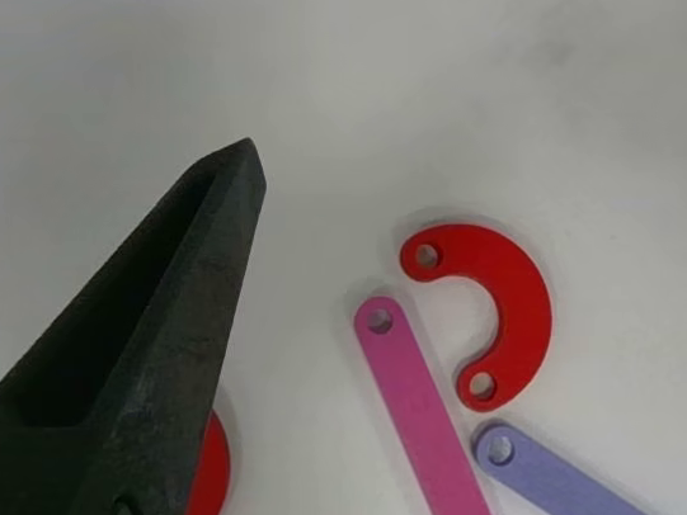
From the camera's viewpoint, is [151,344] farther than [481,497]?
No

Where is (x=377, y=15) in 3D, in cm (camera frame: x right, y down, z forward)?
(1.4, -9.1, 30.7)

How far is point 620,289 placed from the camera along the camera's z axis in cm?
30.0

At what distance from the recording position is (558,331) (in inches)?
11.75

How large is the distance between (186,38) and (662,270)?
19.6cm

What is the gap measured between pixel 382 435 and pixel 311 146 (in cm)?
10.6

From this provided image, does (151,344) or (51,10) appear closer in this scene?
(151,344)

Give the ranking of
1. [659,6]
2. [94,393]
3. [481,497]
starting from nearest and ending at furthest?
[94,393] < [481,497] < [659,6]

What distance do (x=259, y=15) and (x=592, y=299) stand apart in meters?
0.16

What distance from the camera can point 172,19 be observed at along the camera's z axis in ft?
1.01

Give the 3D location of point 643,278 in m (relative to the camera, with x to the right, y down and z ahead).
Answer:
(0.115, 0.009, 0.300)

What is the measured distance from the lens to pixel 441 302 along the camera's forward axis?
11.78 inches

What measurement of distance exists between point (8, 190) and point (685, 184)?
243mm

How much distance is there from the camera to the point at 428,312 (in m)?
0.30

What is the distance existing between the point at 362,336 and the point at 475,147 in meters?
0.08

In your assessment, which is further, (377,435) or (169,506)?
(377,435)

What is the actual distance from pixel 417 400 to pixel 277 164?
97 mm

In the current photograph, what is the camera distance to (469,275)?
11.70 inches

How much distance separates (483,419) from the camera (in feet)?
0.97

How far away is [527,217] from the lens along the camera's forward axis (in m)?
0.30

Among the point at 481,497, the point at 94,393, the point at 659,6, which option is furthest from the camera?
the point at 659,6

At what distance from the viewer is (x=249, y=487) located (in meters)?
0.29

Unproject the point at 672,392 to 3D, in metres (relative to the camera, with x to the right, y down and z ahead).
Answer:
(0.125, 0.052, 0.297)
